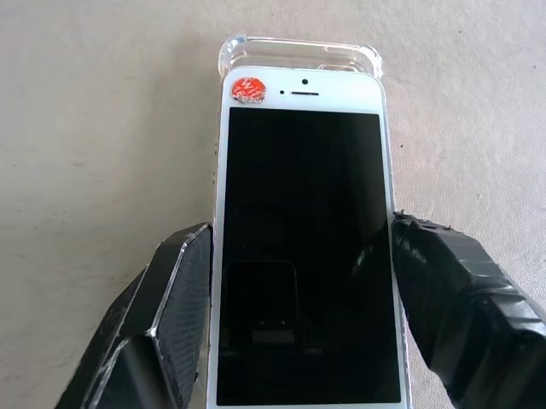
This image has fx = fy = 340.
Is pixel 270,15 more than 0.09 m from where the picture was taken? Reply YES or NO.

YES

depth check: pixel 100,327 vs pixel 543,196, which is farther

pixel 543,196

How much distance lies between pixel 270,15 and pixel 56,295, point to point (m)? A rough figure will do. Digits only.

0.13

Find the depth of pixel 191,359. Measure in m. A rough figure will do. Digits only.

0.07

quick q: pixel 409,45 farther from cam than pixel 56,295? Reply YES or NO.

YES

In this picture, how far from the camera is pixel 76,56 (m)? A rough figure will do. Digits only.

0.12

Estimate the real-world distance between pixel 100,327 and pixel 409,45. Measure in m. A rough figure will do. Digits only.

0.15

